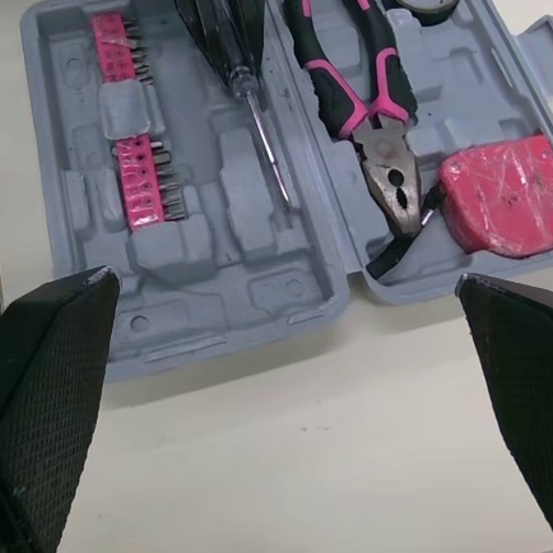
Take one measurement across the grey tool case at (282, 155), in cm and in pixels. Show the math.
Real size ~ 24.0 cm
Edges: (45, 196), (549, 109)
Size in pixels = sqrt((549 - 45)**2 + (196 - 109)**2) = 511 px
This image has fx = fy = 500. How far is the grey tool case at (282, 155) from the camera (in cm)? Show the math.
Distance from the camera = focal length * real size / size in pixels = 500 * 24.0 / 511 = 23.5 cm
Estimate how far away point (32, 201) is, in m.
0.234
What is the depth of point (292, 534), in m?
0.194
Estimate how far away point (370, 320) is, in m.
0.220
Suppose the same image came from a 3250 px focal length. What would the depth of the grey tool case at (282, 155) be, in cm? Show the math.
Distance from the camera = focal length * real size / size in pixels = 3250 * 24.0 / 511 = 152.6 cm
